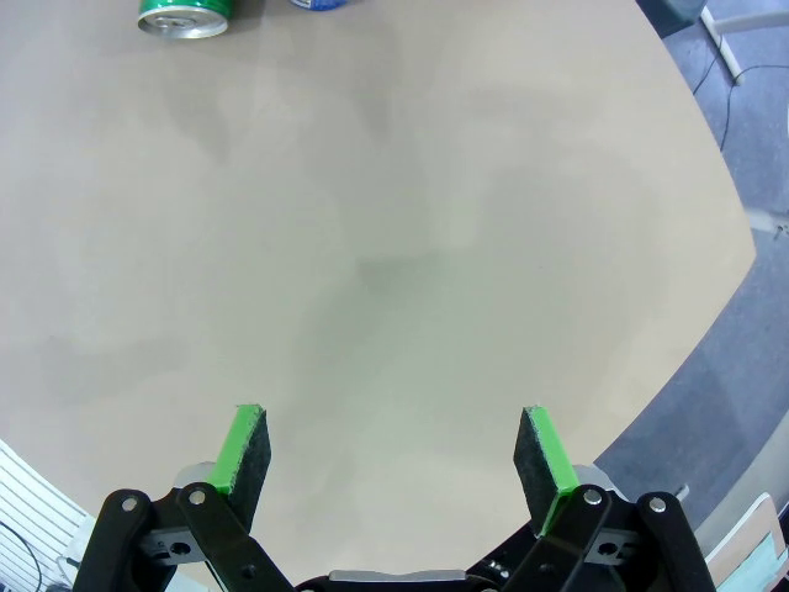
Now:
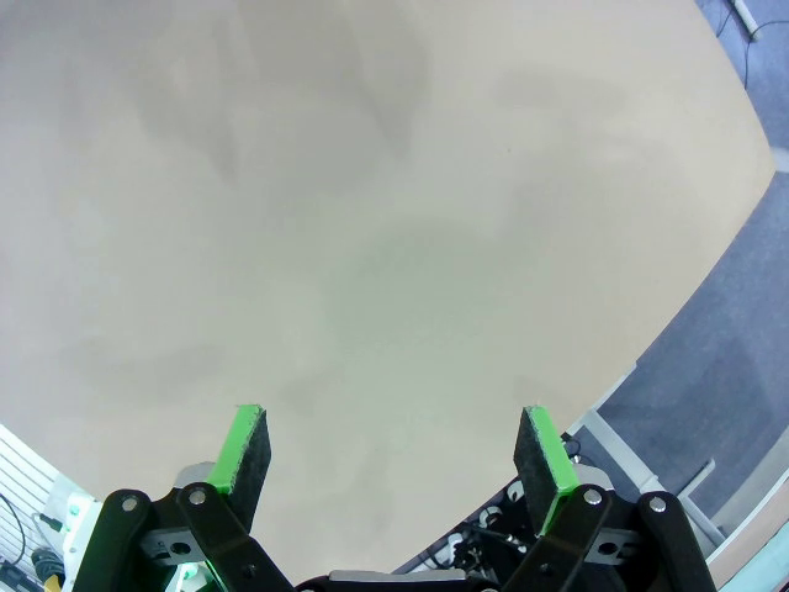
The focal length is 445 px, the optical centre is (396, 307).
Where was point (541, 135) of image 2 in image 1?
[566, 251]
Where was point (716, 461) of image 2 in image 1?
[690, 487]
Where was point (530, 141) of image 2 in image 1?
[557, 257]
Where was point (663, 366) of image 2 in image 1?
hidden
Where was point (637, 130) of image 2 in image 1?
[642, 240]
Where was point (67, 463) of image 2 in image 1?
hidden
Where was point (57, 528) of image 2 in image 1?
hidden
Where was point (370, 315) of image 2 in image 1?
[418, 403]
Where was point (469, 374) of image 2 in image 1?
[493, 445]
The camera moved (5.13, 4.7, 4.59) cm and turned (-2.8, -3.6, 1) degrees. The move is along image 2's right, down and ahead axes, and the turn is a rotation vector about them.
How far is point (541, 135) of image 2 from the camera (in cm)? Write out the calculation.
Match in image 1: (566, 251)
Lens distortion: too large to triangulate
Depth by eye ≈ 24.4 cm
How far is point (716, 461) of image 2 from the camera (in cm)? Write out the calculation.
Match in image 1: (690, 487)
Lens distortion: too large to triangulate
Depth by eye ≈ 172.4 cm
